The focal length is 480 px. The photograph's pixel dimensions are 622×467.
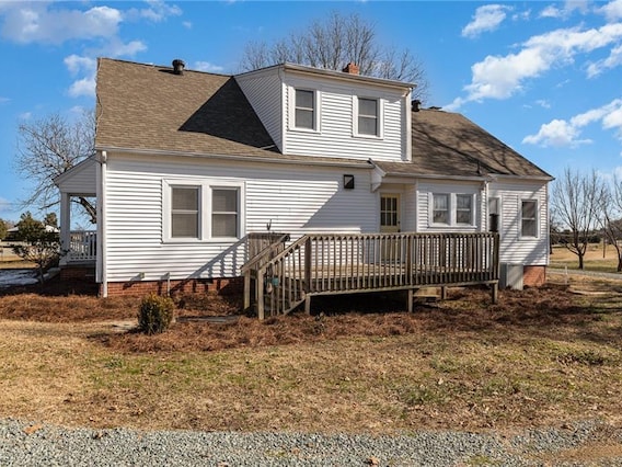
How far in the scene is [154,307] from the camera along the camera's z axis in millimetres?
7754

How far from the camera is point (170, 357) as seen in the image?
655cm

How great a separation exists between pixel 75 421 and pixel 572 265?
99.4 feet

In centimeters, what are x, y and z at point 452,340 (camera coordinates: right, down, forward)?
(231, 174, 783)

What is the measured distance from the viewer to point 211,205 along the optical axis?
1195 cm

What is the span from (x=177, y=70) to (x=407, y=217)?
27.5ft

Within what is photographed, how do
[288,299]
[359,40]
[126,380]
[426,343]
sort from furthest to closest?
[359,40], [288,299], [426,343], [126,380]

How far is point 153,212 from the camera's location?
11.3 m

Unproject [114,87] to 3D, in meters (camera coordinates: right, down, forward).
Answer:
(-5.38, -4.00, 13.20)

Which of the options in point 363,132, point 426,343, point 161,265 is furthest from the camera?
point 363,132

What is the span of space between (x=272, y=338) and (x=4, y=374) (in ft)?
11.8

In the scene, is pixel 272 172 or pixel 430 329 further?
pixel 272 172

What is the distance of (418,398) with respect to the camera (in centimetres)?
510

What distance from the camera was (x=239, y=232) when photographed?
12.3 meters

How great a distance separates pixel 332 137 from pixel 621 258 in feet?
70.5

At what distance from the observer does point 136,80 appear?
1394 centimetres

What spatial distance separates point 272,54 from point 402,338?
85.0 ft

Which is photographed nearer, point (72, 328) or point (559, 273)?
point (72, 328)

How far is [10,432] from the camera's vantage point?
4016 millimetres

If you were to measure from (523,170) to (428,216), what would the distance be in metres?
4.72

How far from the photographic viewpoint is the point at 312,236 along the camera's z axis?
9227 mm

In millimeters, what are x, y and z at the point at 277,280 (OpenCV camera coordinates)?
(-657, 916, 9480)
